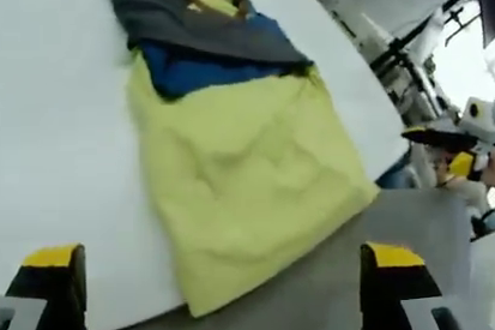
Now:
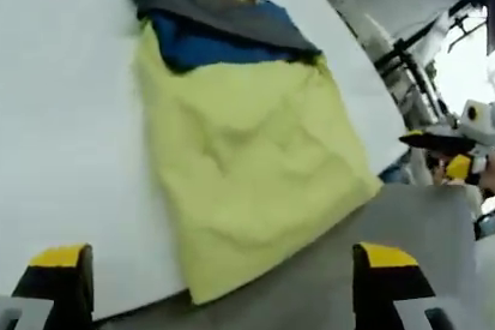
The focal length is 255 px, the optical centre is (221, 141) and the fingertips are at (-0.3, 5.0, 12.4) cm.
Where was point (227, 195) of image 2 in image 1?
[220, 216]
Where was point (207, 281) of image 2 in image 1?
[205, 295]
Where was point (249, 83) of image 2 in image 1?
[240, 102]
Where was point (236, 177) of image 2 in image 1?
[229, 197]
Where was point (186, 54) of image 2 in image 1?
[176, 81]
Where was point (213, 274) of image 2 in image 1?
[210, 288]
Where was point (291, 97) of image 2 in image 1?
[284, 111]
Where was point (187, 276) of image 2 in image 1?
[185, 292]
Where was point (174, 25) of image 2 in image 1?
[164, 53]
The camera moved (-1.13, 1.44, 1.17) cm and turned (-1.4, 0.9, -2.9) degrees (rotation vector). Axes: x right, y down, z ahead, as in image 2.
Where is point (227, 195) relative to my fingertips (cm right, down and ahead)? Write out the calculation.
Same point in image 1: (220, 216)
Lens distortion: small
Corrected for the turn = (220, 216) rotated by (1.4, -0.9, 2.9) degrees = (212, 209)
Shift in x = 212 - 227 = -15 px
Pixels from centre = 212 - 221 = -9 px
Depth = (focal length * move right - pixels from centre * move ahead) / shift = (255 * (-1.13) - (-9) * 1.17) / (-15) = (-288.15 - (-10.53)) / (-15) = -277.62 / (-15) = 18.5 cm
Right of the camera = (x - centre x) * depth / focal length = (227 - 221) * 18.5 / 255 = 0.4 cm
Down from the camera = (y - centre y) * depth / focal length = (195 - 141) * 18.5 / 255 = 3.9 cm
From the fingertips = (right, down, depth) - fingertips = (0.4, 3.9, 18.5) - (-0.3, 5.0, 12.4) = (0.7, -1.1, 6.1) cm
Between the fingers? no
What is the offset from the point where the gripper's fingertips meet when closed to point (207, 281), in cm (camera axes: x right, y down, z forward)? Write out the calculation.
Same point in image 1: (205, 295)
Lens distortion: too large to triangulate
Depth by eye: about 14.7 cm
Right of the camera: about -0.9 cm
Down from the camera: about 9.0 cm
From the fingertips = (right, down, depth) - fingertips = (-0.9, 9.0, 14.7) - (-0.3, 5.0, 12.4) = (-0.6, 4.0, 2.3) cm
Between the fingers? no
